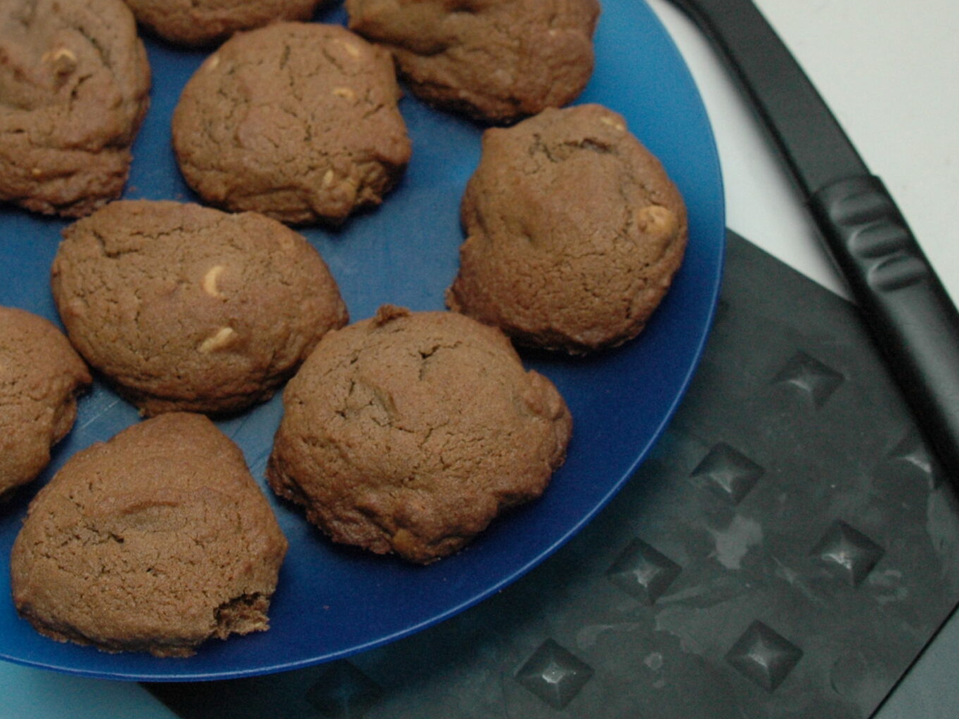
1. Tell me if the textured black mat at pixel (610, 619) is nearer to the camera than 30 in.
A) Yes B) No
A
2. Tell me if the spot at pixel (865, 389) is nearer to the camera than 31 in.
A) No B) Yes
B
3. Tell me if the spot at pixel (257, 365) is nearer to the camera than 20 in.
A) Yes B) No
A
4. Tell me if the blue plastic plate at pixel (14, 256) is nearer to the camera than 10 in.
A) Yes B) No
B
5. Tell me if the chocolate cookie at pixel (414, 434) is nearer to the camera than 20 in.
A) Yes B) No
A
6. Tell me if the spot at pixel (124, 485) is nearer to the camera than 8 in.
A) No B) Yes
A
